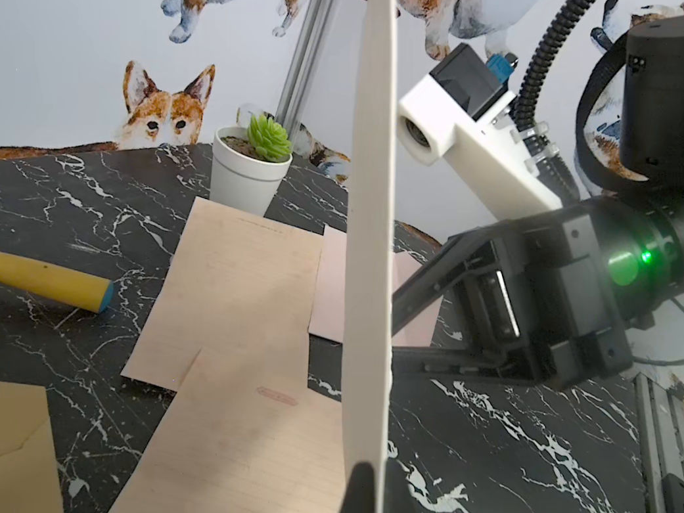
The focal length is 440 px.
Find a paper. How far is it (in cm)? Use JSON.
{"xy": [238, 290], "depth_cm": 42.4}
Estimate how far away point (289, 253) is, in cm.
46.6
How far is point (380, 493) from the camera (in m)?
0.080
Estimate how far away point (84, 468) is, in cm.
26.2
